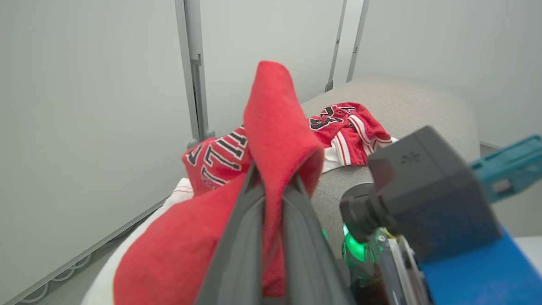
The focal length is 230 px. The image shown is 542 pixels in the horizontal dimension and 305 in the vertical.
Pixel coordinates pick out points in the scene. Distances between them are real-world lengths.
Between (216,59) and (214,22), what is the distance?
0.110 meters

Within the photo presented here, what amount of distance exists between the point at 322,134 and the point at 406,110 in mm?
419

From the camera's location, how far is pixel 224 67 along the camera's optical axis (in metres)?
0.763

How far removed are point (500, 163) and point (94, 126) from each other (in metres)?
0.651

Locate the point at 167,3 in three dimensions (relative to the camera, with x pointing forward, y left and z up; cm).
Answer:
(53.7, 25.5, 36.3)

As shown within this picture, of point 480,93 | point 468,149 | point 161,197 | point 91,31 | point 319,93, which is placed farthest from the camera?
point 319,93

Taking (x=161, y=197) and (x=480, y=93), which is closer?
(x=161, y=197)

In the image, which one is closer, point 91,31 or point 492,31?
point 91,31

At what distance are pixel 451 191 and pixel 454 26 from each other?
139.2cm

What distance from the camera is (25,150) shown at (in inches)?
16.72

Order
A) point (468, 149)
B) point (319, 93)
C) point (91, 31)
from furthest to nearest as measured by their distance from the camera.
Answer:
1. point (319, 93)
2. point (468, 149)
3. point (91, 31)

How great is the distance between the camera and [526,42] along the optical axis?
0.872 meters

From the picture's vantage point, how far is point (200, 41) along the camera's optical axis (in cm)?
65.3

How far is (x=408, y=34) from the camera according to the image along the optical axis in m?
1.141

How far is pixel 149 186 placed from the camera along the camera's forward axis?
0.698 m

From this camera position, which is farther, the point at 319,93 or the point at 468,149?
the point at 319,93

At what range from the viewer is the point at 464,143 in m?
0.584

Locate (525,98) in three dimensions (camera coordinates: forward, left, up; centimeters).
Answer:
(96.4, -118.6, 24.8)

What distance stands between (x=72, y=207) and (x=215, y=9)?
638 millimetres

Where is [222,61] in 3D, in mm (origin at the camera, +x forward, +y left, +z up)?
(744, 162, 301)

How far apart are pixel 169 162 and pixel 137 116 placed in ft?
0.620

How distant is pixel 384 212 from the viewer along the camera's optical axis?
0.073 metres

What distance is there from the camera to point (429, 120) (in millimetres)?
664
